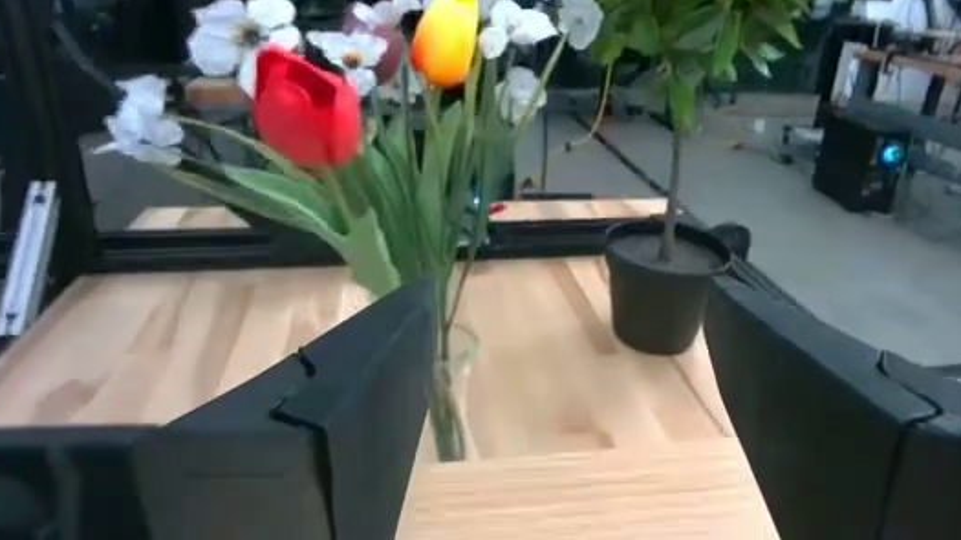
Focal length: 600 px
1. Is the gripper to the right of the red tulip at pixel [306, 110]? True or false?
true
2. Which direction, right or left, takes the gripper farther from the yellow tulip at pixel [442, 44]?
right
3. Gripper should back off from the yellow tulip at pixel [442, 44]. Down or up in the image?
down
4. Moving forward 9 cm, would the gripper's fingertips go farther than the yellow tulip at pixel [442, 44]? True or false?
false
